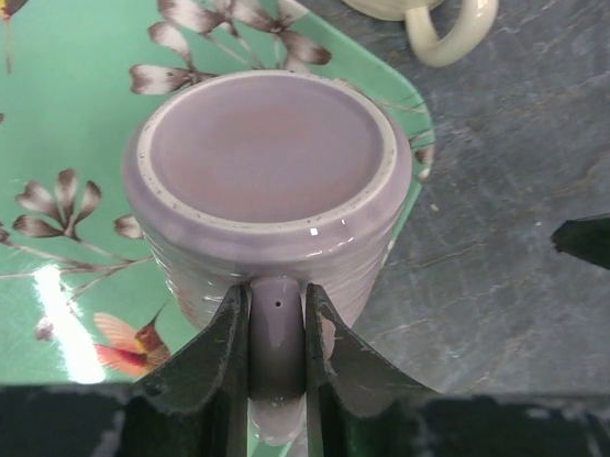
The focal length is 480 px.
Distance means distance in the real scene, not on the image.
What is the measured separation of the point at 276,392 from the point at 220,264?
0.134 ft

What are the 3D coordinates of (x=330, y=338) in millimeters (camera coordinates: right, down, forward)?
(5, 23, 99)

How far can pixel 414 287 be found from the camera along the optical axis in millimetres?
300

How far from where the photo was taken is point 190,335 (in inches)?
10.15

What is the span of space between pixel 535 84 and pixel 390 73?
0.118 m

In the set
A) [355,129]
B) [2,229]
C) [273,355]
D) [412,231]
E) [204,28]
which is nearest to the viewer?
[273,355]

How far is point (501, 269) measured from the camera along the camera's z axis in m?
0.318

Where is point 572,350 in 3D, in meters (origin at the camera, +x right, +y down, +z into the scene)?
(0.185, 0.085, 0.334)

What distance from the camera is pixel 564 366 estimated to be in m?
0.333

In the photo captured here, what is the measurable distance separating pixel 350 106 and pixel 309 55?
11.3 centimetres

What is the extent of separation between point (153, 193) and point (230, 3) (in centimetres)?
16.4

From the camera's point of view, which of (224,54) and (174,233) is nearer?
(174,233)

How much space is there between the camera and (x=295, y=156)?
165 mm

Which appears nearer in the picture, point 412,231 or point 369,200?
point 369,200

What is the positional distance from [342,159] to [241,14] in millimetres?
148

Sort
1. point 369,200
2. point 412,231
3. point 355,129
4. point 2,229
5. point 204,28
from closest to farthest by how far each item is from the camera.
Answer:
1. point 369,200
2. point 355,129
3. point 2,229
4. point 204,28
5. point 412,231

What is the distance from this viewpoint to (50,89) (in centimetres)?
23.8

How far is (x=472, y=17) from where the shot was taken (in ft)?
0.761

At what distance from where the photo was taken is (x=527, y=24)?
32.3cm

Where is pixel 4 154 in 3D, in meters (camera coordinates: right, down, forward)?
(-0.151, -0.037, 0.232)

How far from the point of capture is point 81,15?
24.2 cm

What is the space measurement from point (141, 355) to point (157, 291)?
3.5 centimetres
